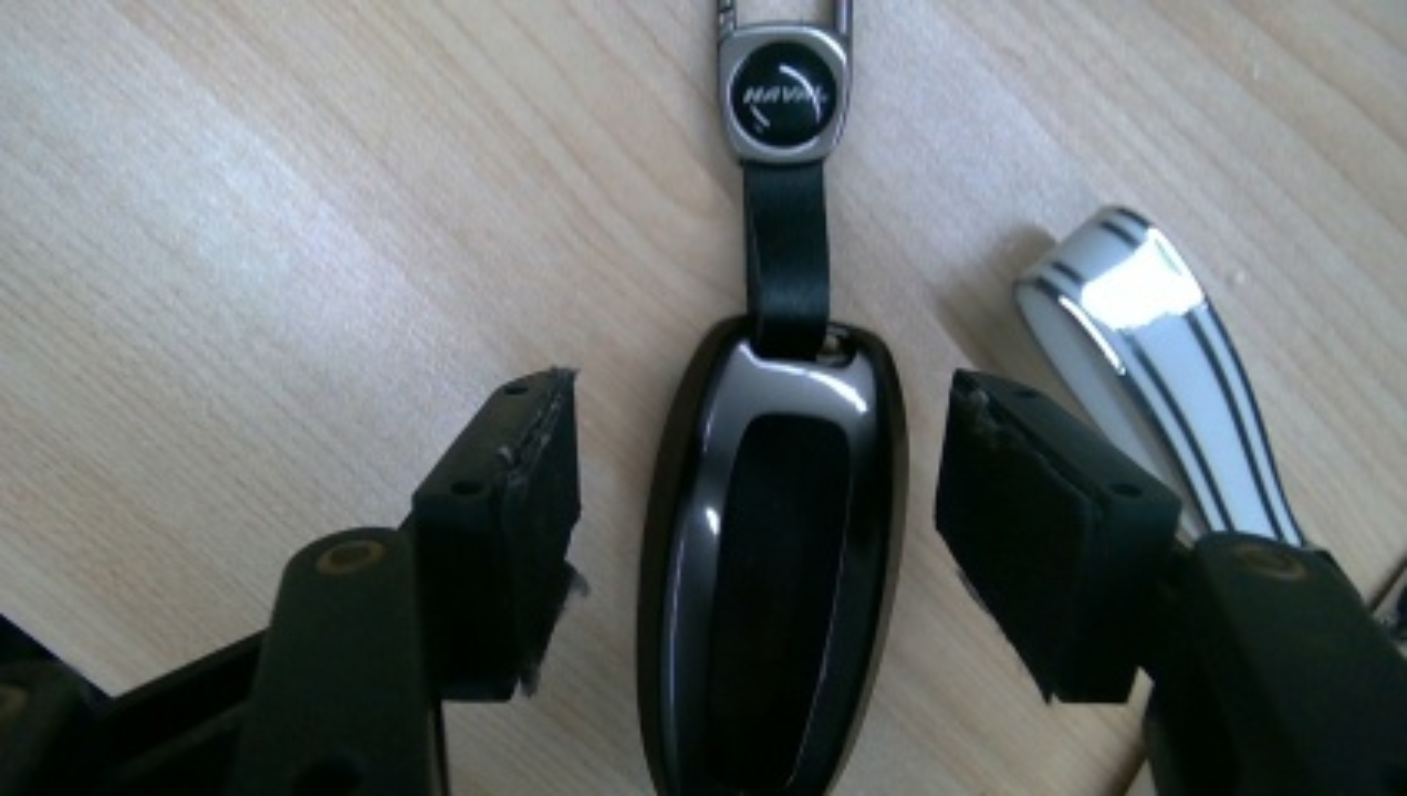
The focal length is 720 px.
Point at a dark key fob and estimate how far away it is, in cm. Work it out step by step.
Pixel: (774, 522)
Edges: (646, 550), (894, 569)
Apparent size = sqrt((894 - 646)^2 + (569 - 550)^2) = 249 px
Physical size: about 3.8 cm
Distance = focal length * physical size / apparent size = 720 * 3.8 / 249 = 11.0 cm
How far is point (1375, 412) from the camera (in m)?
0.129
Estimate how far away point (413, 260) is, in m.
0.118
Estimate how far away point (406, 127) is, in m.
0.116
